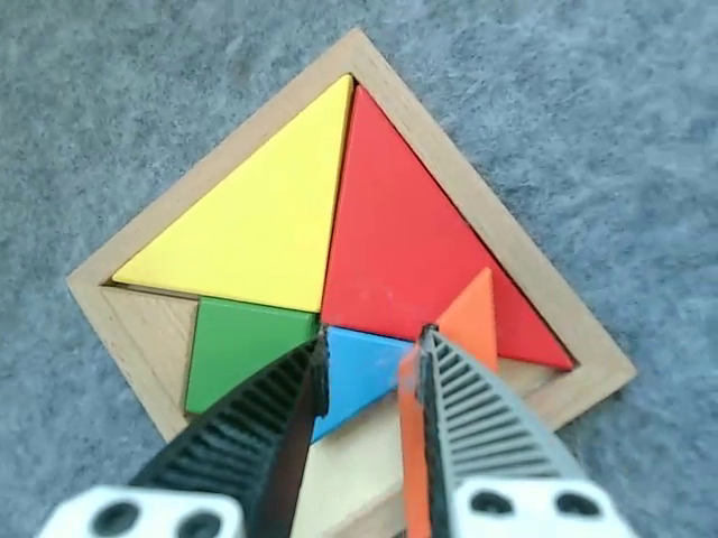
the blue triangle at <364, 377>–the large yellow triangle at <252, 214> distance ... 6 centimeters
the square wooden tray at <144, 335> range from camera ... 16 centimeters
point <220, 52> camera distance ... 16 centimeters
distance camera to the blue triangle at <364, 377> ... 14 centimeters
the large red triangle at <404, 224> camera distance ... 14 centimeters
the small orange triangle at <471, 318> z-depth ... 13 centimeters
